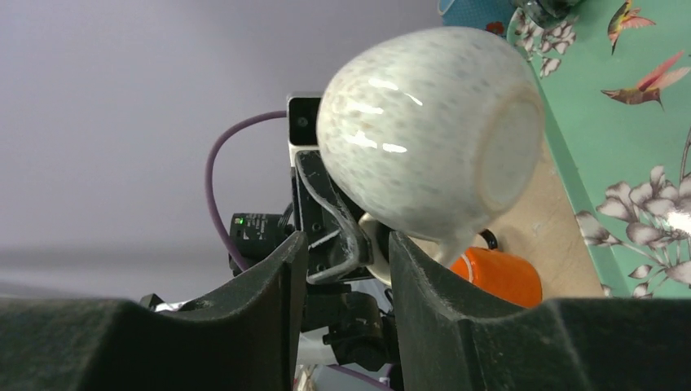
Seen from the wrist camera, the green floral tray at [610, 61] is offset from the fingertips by 265 millimetres to the right.
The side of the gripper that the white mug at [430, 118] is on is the right.
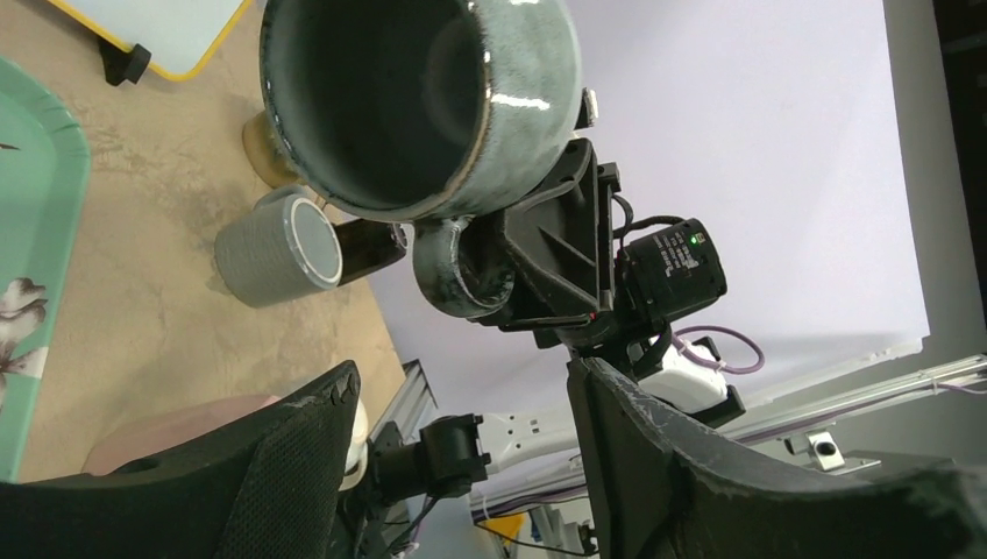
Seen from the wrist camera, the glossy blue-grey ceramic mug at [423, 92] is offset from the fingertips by 23 millimetres to the left.
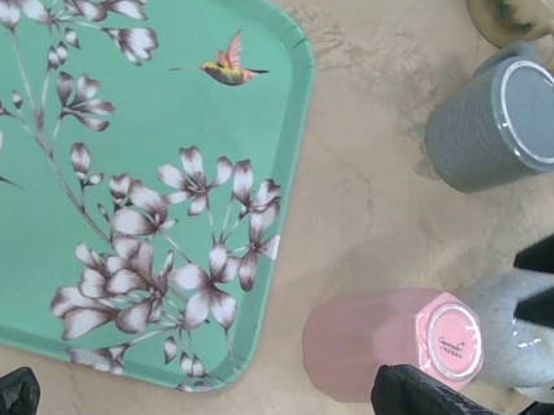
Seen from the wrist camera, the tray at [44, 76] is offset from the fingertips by 124 millimetres to the left.
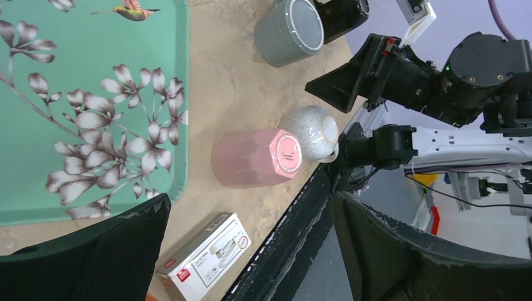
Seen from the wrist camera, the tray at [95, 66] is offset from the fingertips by 182 millimetres to the left.
